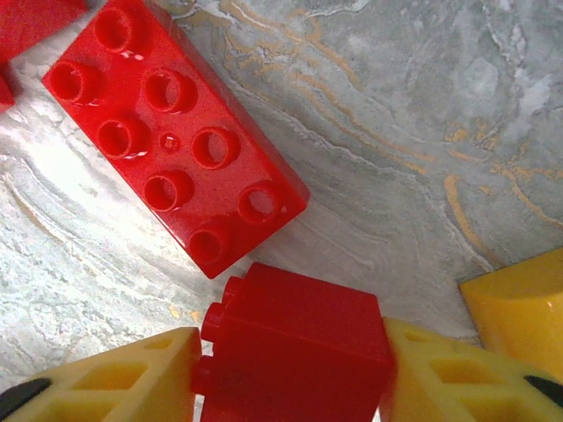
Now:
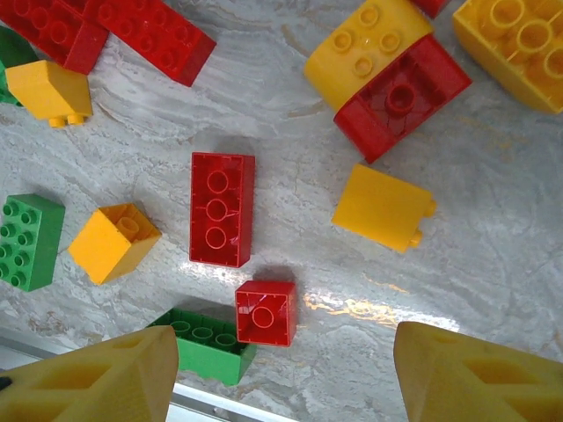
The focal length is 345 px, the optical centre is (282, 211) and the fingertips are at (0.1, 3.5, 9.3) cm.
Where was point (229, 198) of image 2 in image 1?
out of view
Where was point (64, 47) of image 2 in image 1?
out of view
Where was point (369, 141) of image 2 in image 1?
out of view
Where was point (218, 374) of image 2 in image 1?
out of view
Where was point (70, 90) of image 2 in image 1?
out of view
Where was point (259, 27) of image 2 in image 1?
[399, 162]
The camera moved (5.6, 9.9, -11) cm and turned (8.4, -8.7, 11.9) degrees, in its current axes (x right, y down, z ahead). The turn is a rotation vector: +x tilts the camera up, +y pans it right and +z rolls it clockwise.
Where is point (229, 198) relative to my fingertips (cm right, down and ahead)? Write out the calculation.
Match in image 1: out of view, so can't triangulate
Estimated depth ≈ 19.8 cm
Right of the camera = (x - centre x) × depth / focal length = (229 - 282) × 19.8 / 345 = -3.0 cm
Down from the camera = (y - centre y) × depth / focal length = (198 - 211) × 19.8 / 345 = -0.7 cm
Offset = (right, down, depth) - fingertips = (-3.0, -0.7, 19.8) - (0.1, 3.5, 9.3) = (-3.1, -4.2, 10.5) cm
If I closed now, would that point be between the fingertips? no
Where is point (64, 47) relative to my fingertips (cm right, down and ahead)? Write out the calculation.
Match in image 1: out of view, so can't triangulate
Estimated depth ≈ 21.0 cm
Right of the camera ≈ -13.5 cm
Down from the camera ≈ -10.2 cm
Offset = (right, down, depth) - fingertips = (-13.5, -10.2, 21.0) - (0.1, 3.5, 9.3) = (-13.6, -13.7, 11.7) cm
If I closed now, would that point be between the fingertips? no
